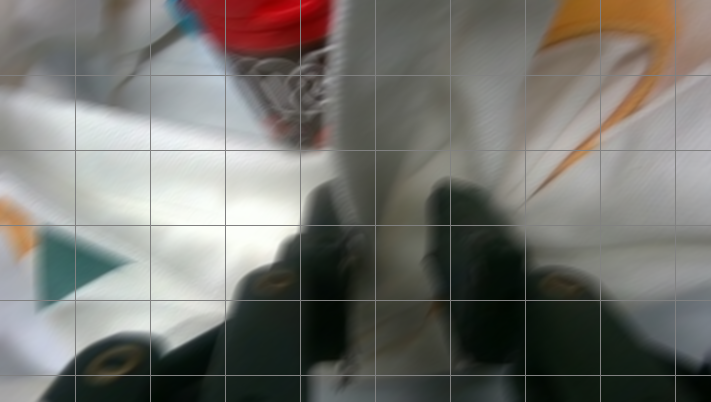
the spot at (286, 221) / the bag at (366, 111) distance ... 0.050 m
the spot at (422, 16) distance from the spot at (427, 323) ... 0.076 m
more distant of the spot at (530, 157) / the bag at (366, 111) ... the spot at (530, 157)
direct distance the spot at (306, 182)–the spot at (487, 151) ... 0.047 m
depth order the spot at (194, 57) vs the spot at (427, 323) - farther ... the spot at (194, 57)
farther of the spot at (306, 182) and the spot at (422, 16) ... the spot at (306, 182)
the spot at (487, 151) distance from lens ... 0.100 m
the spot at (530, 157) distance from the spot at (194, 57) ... 0.191 m
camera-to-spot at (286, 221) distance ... 0.111 m
